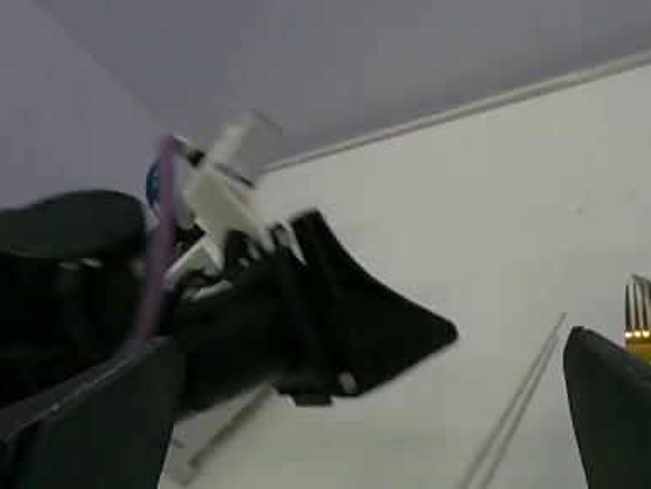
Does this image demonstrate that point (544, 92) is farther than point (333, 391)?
Yes

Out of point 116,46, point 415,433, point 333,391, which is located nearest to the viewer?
point 333,391

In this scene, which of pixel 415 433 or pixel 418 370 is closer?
pixel 415 433

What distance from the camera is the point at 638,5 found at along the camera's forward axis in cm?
65.4

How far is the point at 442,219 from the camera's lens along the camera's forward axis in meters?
0.69

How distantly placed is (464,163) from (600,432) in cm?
63.6

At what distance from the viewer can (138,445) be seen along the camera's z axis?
127 millimetres

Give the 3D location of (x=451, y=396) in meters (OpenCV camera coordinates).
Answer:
(0.101, 0.122, 0.529)

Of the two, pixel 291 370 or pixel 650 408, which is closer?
pixel 650 408

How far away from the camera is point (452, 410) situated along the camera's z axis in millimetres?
519

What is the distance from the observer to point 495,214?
643mm

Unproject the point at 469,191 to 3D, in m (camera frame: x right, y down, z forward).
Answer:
(0.151, -0.056, 0.694)

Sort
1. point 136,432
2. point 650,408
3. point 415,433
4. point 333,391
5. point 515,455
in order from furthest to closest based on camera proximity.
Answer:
point 415,433 → point 515,455 → point 333,391 → point 136,432 → point 650,408

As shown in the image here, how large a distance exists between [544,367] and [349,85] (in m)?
0.51

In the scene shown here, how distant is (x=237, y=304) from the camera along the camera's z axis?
1.102 ft

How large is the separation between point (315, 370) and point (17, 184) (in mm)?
705

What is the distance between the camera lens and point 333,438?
1.898 ft

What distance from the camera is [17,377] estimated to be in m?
0.29

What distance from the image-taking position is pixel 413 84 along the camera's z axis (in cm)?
84.3

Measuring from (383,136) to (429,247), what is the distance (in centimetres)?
27.1

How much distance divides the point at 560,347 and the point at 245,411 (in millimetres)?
326

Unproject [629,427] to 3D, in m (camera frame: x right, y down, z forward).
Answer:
(0.049, 0.030, 0.103)

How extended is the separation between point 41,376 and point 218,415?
0.37m
